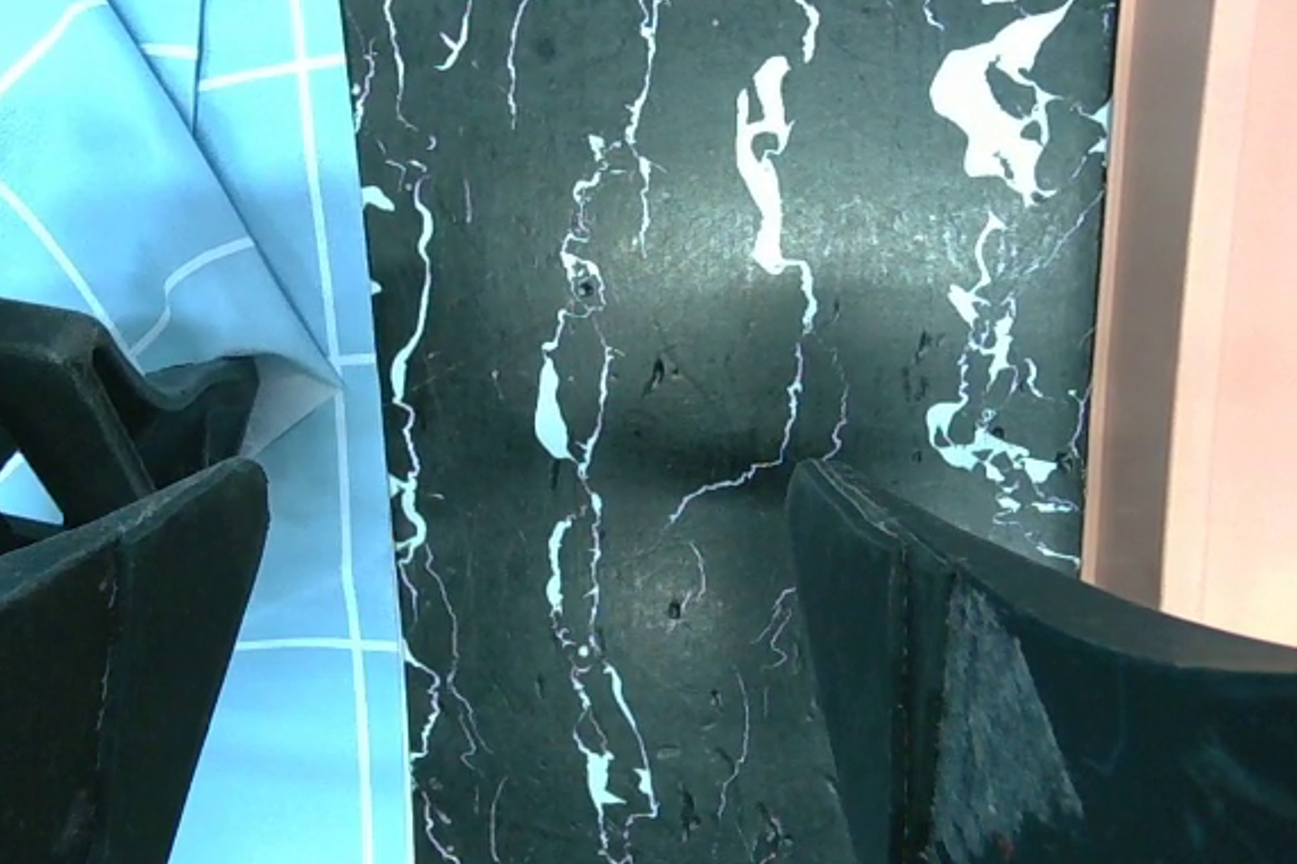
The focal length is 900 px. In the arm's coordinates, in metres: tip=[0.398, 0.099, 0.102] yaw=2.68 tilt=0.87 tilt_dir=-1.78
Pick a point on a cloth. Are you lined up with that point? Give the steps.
Cloth: at (100, 94)
Spot straight below the gripper: (627, 425)
Gap right in the image ≈ -0.151 m
Gap up in the image ≈ 0.092 m
Image right, in the arm's axes = (cos(yaw), sin(yaw)) = (cos(2.68), sin(2.68)) = (-0.895, 0.445)
Image up, in the arm's axes = (-sin(yaw), cos(yaw)) = (-0.445, -0.895)
Move = gap right × image right + gap up × image up = -0.151 × (-0.895, 0.445) + 0.092 × (-0.445, -0.895) = (0.094, -0.150) m
Goal = tip + move = (0.398, 0.099) + (0.094, -0.150) = (0.492, -0.051) m
Length of the move = √(0.094² + (-0.150)²) = 0.177 m
Lined up (within 0.02 m)? 0.177 ≥ 0.02, so no
